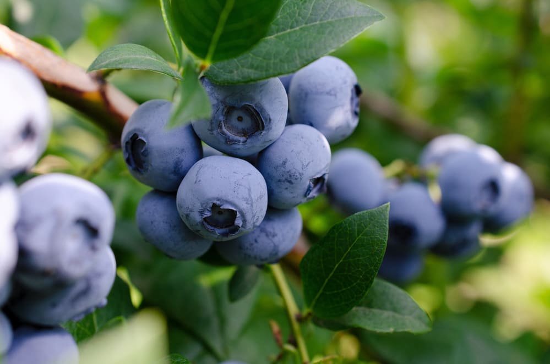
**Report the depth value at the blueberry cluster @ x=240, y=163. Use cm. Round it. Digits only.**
14

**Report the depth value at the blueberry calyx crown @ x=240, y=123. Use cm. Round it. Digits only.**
14

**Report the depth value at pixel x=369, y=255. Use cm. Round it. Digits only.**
15

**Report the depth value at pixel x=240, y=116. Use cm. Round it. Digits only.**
14

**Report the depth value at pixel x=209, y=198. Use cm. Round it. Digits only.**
13

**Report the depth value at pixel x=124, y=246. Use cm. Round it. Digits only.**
19

